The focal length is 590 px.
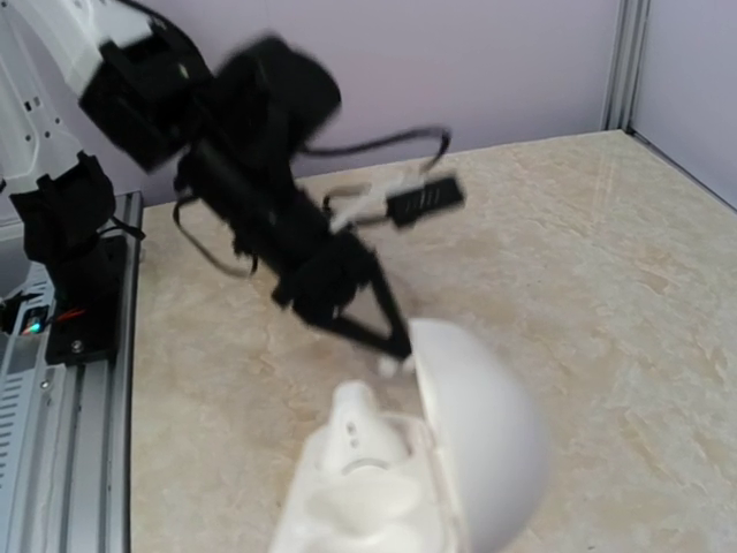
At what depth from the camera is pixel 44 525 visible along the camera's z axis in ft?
1.23

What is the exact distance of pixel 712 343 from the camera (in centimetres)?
48.8

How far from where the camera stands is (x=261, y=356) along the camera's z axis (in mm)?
509

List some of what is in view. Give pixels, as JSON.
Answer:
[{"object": "domed lid", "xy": [478, 438]}]

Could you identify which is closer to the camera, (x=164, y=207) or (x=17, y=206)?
(x=17, y=206)

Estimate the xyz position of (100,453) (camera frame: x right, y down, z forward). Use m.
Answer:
(-0.207, 0.139, 0.430)

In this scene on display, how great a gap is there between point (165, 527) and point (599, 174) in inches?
25.76

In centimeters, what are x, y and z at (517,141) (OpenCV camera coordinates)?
(23.9, -20.9, 87.9)

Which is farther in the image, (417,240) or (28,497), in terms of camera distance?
(417,240)

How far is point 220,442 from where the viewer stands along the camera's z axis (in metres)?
0.44

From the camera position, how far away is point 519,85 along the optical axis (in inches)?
32.43

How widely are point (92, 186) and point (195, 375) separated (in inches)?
7.78

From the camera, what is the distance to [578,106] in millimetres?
872

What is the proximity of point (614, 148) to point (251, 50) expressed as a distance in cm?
64.1

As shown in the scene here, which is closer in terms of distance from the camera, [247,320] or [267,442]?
[267,442]

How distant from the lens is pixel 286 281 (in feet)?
1.20

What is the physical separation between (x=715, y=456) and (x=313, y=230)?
343mm

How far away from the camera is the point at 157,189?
2.535ft
